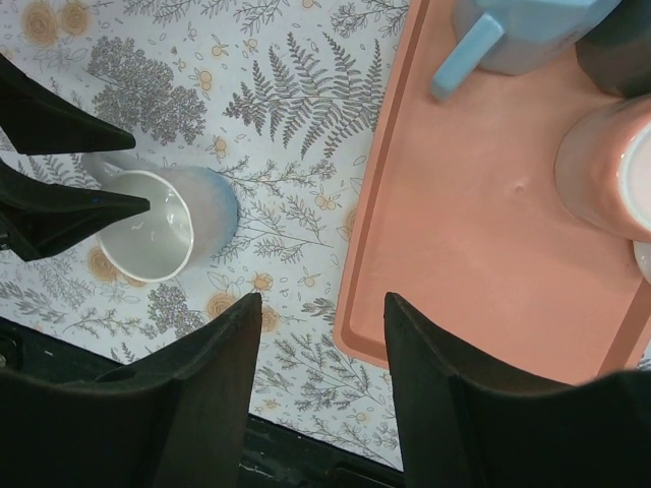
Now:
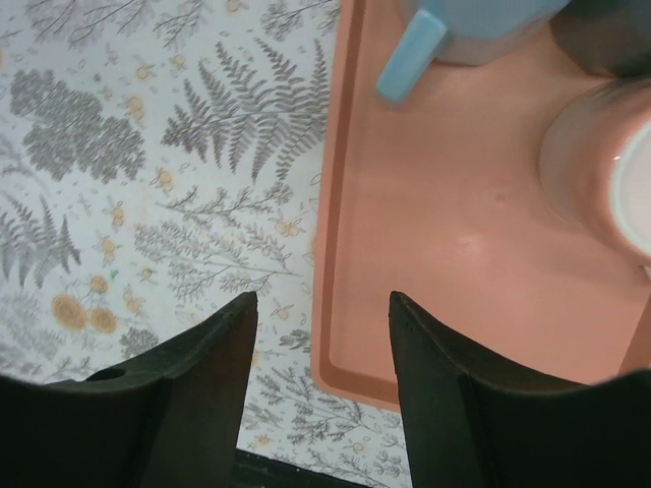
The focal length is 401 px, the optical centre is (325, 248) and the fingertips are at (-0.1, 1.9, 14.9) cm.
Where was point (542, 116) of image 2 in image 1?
[562, 123]
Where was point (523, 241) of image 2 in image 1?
[534, 230]
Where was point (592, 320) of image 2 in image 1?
[587, 307]
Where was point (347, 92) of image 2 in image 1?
[401, 85]
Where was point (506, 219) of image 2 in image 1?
[521, 208]
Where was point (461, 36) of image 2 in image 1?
[515, 38]
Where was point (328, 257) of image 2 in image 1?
[362, 235]
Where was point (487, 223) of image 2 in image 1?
[505, 211]
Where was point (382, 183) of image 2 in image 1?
[419, 169]
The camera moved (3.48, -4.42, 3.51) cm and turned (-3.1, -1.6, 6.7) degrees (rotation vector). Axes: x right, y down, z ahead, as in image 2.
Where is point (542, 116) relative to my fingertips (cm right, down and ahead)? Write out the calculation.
In image 1: (562, 123)
Lens distortion: small
Without the rotation = (562, 123) rotated by (3.1, 1.6, -6.7) degrees = (564, 68)
Shift in y = 68 − 116 = -48 px
Pixels from centre = 68 − 248 = -180 px
Depth = (focal length × move down − pixels from centre × move ahead) / shift = (401 × (-4.42) − (-180) × 3.51) / (-48) = (-1772.42 − (-631.8)) / (-48) = -1140.62 / (-48) = 23.8 cm
Right of the camera = (x − centre x) × depth / focal length = (542 − 325) × 23.8 / 401 = 12.9 cm
Down from the camera = (y − centre y) × depth / focal length = (116 − 248) × 23.8 / 401 = -7.8 cm
Offset = (right, down, depth) − fingertips = (12.9, -7.8, 23.8) − (-0.1, 1.9, 14.9) = (13.0, -9.7, 8.9) cm
Would closing now pinch that exact spot? no
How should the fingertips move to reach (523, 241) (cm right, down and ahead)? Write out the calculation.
In image 1: (534, 230)
Lens distortion: small
Without the rotation = (534, 230) rotated by (3.1, 1.6, -6.7) degrees = (545, 182)
Shift in y = 182 − 241 = -59 px
Pixels from centre = 182 − 248 = -66 px
Depth = (focal length × move down − pixels from centre × move ahead) / shift = (401 × (-4.42) − (-66) × 3.51) / (-59) = (-1772.42 − (-231.66)) / (-59) = -1540.76 / (-59) = 26.1 cm
Right of the camera = (x − centre x) × depth / focal length = (523 − 325) × 26.1 / 401 = 12.9 cm
Down from the camera = (y − centre y) × depth / focal length = (241 − 248) × 26.1 / 401 = -0.5 cm
Offset = (right, down, depth) − fingertips = (12.9, -0.5, 26.1) − (-0.1, 1.9, 14.9) = (13.0, -2.4, 11.2) cm
Would closing now pinch that exact spot? no
